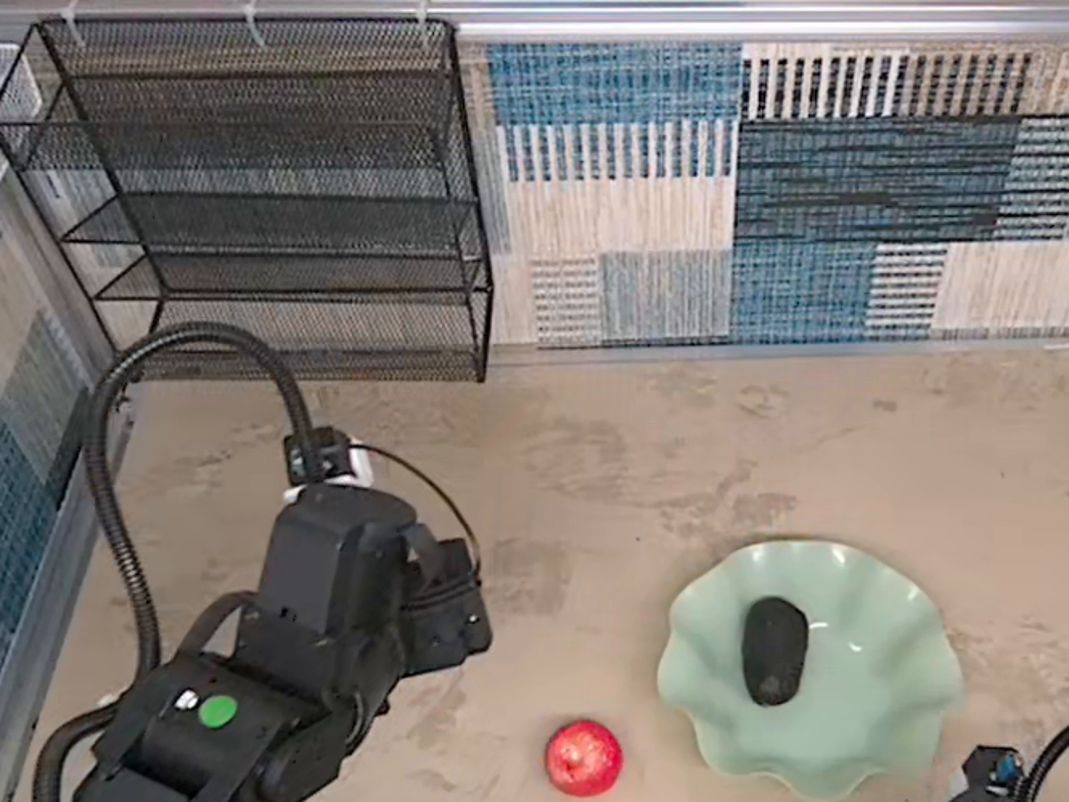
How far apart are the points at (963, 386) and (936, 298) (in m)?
0.097
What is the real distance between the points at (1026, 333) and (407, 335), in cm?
64.3
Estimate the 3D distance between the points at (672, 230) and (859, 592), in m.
0.399
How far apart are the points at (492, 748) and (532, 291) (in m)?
0.471
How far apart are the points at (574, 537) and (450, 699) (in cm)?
18.6
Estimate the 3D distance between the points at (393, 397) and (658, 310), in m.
0.279
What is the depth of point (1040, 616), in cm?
103.6
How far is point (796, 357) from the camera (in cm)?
126.5
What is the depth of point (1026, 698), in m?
0.990
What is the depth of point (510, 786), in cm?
94.4
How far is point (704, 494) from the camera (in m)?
1.120
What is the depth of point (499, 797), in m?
0.941
